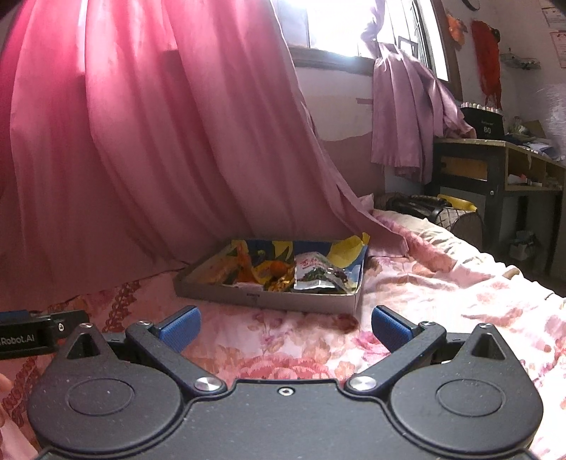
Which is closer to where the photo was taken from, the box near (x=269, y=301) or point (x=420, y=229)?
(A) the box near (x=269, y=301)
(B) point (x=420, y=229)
(A) the box near (x=269, y=301)

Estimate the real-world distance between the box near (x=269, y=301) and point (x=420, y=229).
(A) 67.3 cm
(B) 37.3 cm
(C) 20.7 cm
(B) 37.3 cm

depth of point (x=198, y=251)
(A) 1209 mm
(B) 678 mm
(B) 678 mm

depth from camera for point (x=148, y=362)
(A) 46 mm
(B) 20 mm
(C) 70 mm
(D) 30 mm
(C) 70 mm

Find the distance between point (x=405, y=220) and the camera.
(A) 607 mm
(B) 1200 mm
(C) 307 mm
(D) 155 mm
(A) 607 mm

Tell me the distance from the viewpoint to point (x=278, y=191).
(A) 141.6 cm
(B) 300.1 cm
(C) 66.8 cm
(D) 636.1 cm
(C) 66.8 cm

